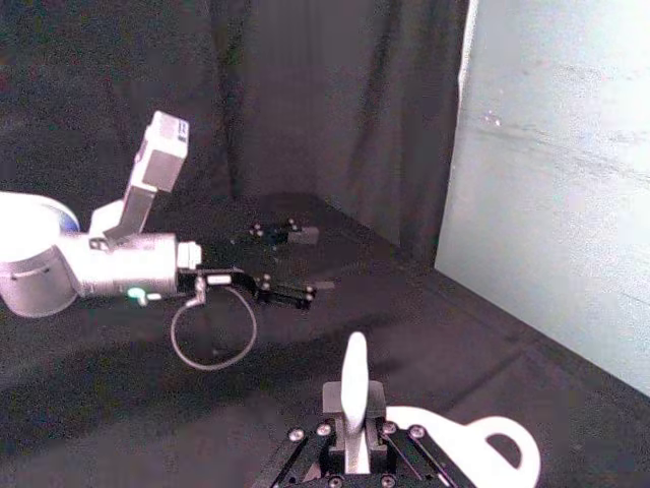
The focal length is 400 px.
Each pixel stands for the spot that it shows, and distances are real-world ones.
Question: Say how far the point at x=31, y=240 is from the point at x=46, y=433.
Answer: Looks like 175 mm.

Question: Which is farther away in this picture, the point at x=303, y=143 or the point at x=31, y=240?
Answer: The point at x=303, y=143 sits farther back.

Question: what is distance of the point at x=582, y=444 to the camera
Answer: Close to 364 mm.

